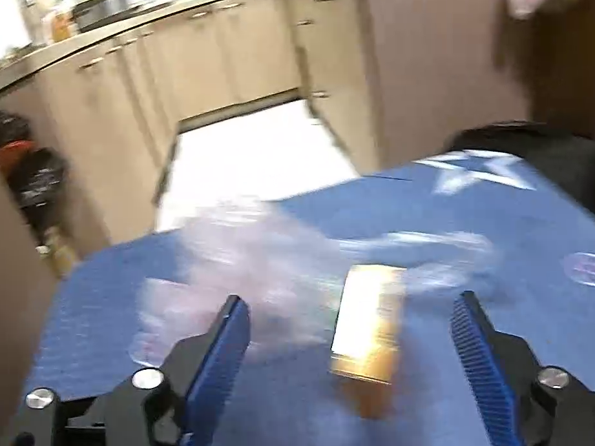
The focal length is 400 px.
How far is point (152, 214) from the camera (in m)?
1.42
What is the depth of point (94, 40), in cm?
109.0
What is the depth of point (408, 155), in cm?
108.7
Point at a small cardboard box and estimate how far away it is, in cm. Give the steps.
Location: (369, 323)
Edges: (333, 337), (398, 344)
Apparent span = sqrt((398 - 333)^2 + (344 - 337)^2) = 65 px
True span: about 3.8 cm
Depth = focal length * true span / apparent span = 400 * 3.8 / 65 = 23.4 cm
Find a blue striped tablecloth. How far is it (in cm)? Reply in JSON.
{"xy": [479, 220], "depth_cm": 37.2}
